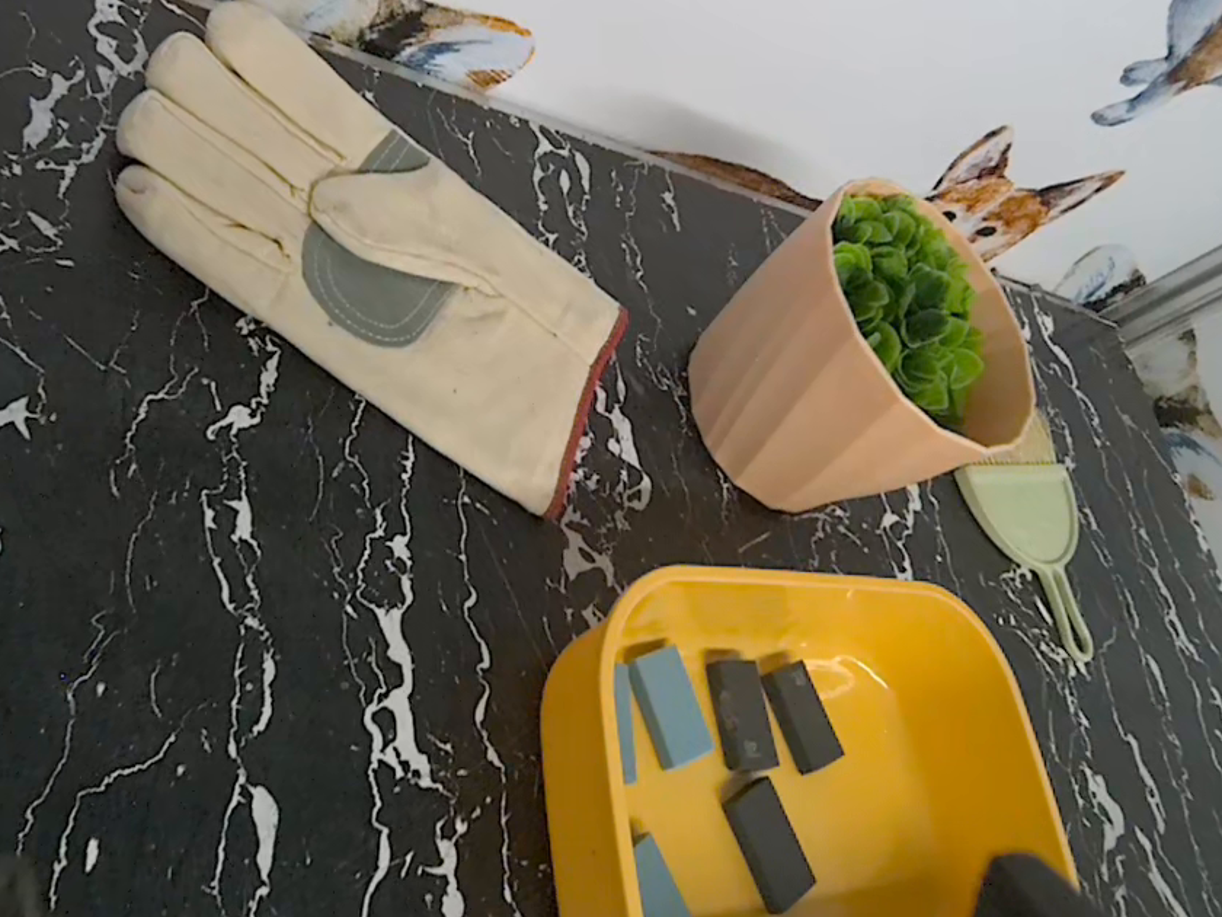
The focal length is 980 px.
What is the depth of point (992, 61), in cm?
60.7
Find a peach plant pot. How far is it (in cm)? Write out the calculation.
Pixel: (816, 430)
Edge pixels: (803, 226), (900, 486)
Size in the image = sqrt((900 - 803)^2 + (486 - 226)^2) = 278 px
True size ≈ 11.8 cm
Distance from the camera = focal length * true size / size in the image = 980 * 11.8 / 278 = 41.6 cm
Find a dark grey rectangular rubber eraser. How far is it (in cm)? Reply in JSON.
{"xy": [758, 818], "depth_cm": 41.5}
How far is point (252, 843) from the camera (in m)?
0.322
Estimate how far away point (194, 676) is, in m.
0.335
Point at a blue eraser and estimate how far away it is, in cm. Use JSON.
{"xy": [681, 732], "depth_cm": 41.4}
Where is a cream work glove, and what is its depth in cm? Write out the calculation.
Pixel: (282, 192)
Edge pixels: (147, 76), (582, 425)
Size in the image = sqrt((582 - 147)^2 + (425 - 76)^2) = 558 px
True size ≈ 24.1 cm
Distance from the camera = focal length * true size / size in the image = 980 * 24.1 / 558 = 42.3 cm
